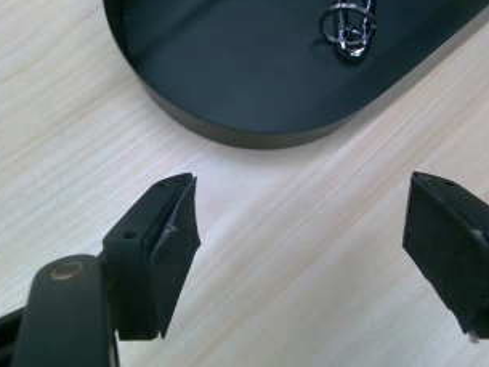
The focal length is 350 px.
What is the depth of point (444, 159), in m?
0.19
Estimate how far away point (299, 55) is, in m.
0.19
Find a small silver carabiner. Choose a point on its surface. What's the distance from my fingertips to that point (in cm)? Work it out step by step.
Where the fingertips would meet: at (297, 197), depth: about 11.4 cm
Small silver carabiner: at (356, 0), depth: about 20.2 cm
Forward = object depth - fingertip depth = 20.2 - 11.4 = 8.8 cm
Right of the fingertips: about 4.2 cm
Down from the fingertips: about -10.9 cm
Distance = sqrt(forward^2 + right^2 + down^2) = sqrt(8.8^2 + 4.2^2 + (-10.9)^2) = 14.6 cm
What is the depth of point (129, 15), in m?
0.19
